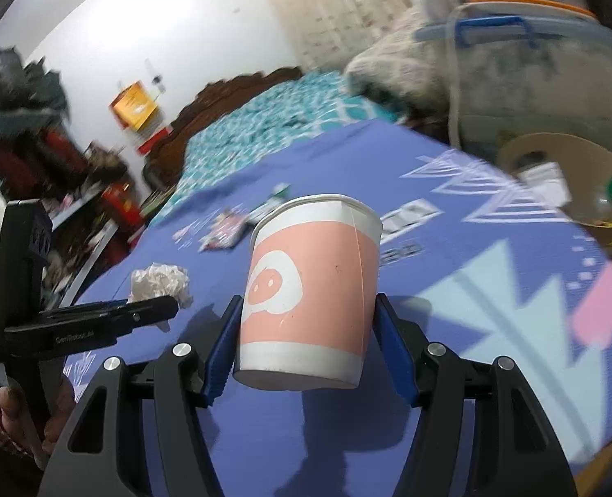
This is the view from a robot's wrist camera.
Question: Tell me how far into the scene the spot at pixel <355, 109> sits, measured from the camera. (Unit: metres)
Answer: 0.664 m

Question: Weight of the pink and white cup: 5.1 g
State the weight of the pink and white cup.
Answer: The pink and white cup weighs 5.1 g.

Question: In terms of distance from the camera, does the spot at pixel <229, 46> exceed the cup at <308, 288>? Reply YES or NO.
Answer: YES

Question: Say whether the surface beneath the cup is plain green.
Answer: No, it's blue and patterned.

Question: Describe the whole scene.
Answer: A gripper with black and blue fingers is around a pink and white paper cup above a blue patterned surface. To the left, a second black tool is near a crumpled white ball, and small wrappers lie further back. The cluttered background includes a carved wooden headboard, a teal and white patterned cloth and a large clear plastic container.

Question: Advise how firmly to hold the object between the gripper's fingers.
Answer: Gently, to avoid crushing it.

